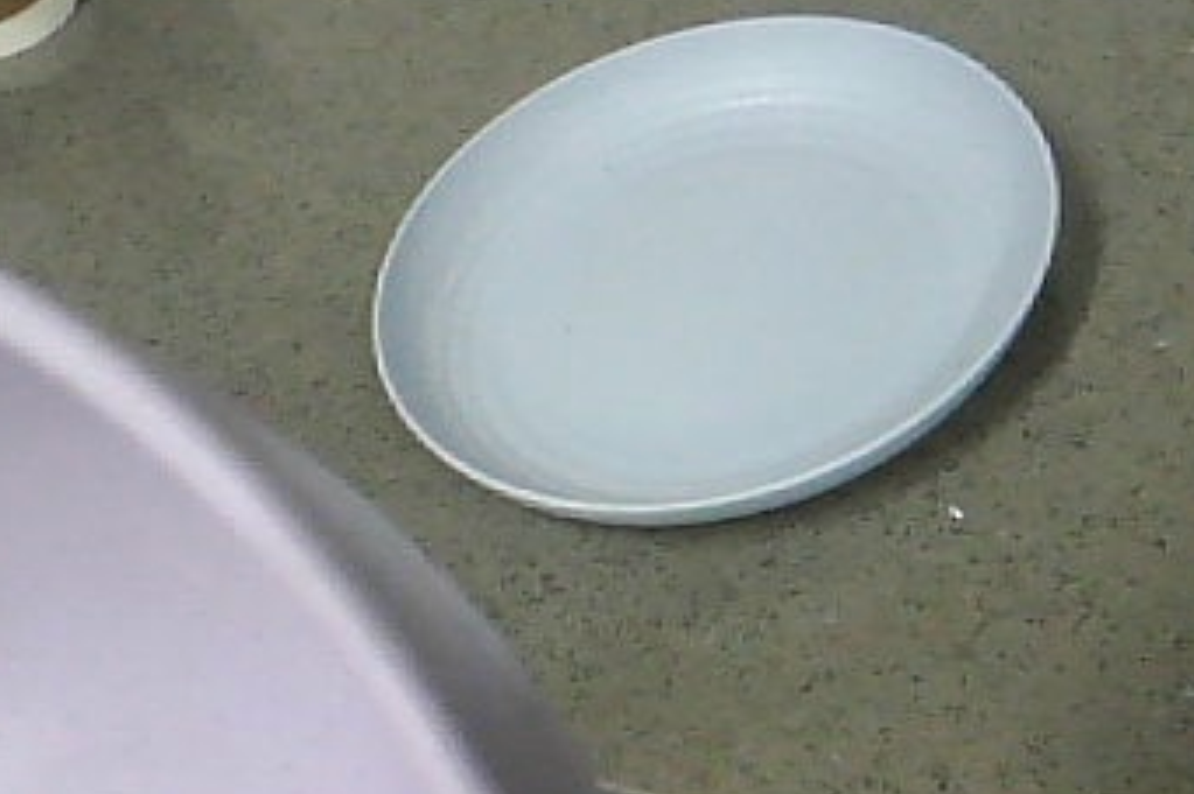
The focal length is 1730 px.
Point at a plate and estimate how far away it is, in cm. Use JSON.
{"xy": [733, 257], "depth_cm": 58.6}
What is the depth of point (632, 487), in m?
0.524
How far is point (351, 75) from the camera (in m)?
0.721
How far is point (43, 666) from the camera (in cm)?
14.3
